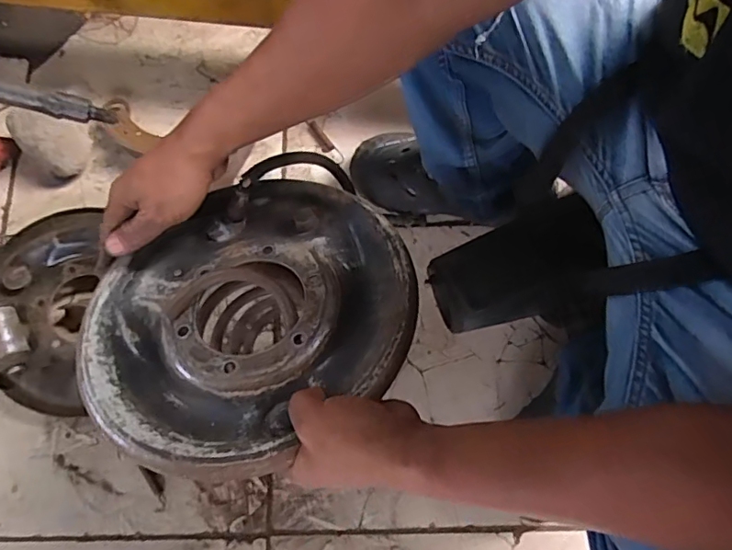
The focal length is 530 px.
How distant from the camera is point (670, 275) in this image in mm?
403

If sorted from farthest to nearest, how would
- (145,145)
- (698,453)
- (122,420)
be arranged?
(145,145) > (122,420) > (698,453)

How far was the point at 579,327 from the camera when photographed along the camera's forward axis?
2.297 feet

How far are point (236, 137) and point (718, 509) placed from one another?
1.283ft

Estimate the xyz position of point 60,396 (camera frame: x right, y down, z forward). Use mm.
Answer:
(-393, 157, 710)

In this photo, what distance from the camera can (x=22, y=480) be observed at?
0.714 m

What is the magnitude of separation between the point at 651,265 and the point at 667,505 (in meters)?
0.203

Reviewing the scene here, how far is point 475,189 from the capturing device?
647mm

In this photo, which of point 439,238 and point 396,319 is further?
point 439,238

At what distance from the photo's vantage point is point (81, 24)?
89.4cm

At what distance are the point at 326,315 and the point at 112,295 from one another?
7.40 inches

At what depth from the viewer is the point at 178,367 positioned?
43.1 cm

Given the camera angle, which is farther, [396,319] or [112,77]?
[112,77]

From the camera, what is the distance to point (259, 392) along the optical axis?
1.344ft

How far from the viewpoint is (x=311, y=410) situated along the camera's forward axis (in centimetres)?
35.7

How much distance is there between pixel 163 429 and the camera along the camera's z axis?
398 millimetres

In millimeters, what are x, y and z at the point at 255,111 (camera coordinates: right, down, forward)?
(-82, -122, 406)

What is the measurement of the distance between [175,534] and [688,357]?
624mm

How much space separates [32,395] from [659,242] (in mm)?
743

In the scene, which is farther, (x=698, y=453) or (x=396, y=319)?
(x=396, y=319)

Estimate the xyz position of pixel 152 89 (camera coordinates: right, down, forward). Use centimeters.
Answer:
(-33.5, -29.1, 85.9)

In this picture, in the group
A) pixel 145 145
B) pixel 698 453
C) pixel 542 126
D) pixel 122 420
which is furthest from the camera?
pixel 145 145

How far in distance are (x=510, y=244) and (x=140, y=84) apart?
644 millimetres
